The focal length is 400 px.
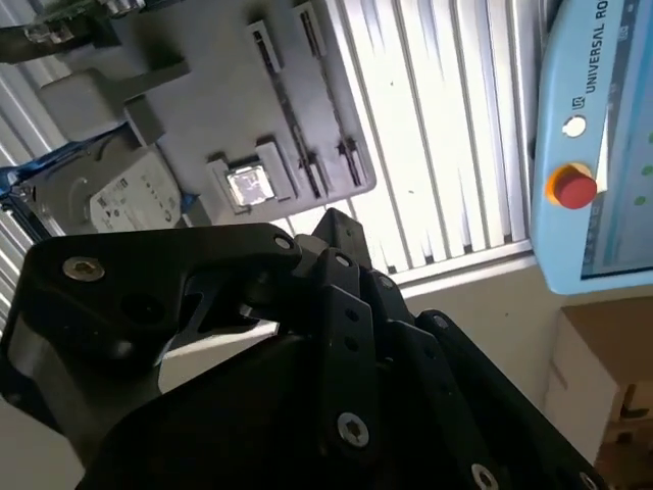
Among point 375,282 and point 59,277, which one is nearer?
point 59,277

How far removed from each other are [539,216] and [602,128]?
0.274 ft

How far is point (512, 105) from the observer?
335mm

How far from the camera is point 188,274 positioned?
0.084m

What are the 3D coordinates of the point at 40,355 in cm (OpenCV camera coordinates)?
(-4.8, 1.9, 6.8)

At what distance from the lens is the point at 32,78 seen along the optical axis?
327 millimetres

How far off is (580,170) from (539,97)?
68 millimetres

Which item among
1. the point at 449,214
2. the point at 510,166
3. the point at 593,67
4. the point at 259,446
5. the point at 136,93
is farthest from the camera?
the point at 449,214

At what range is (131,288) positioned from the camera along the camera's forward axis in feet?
0.239

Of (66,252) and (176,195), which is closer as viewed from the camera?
(66,252)

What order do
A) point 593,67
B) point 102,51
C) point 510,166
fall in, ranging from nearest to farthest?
1. point 593,67
2. point 102,51
3. point 510,166

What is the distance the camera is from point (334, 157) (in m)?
0.350

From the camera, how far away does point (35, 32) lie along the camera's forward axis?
0.236 m

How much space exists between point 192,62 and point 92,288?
29.3 centimetres

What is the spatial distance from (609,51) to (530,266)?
23.2cm

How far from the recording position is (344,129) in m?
0.338

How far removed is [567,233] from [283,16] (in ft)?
0.985

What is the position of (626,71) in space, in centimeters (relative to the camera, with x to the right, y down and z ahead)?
(22.0, -12.6, 29.2)

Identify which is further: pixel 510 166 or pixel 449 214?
pixel 449 214

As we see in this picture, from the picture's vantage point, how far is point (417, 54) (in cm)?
31.6

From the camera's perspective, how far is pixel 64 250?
0.073m

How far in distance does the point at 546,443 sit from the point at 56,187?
26.3 cm

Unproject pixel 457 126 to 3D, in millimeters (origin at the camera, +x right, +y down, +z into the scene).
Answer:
(113, -101, 344)
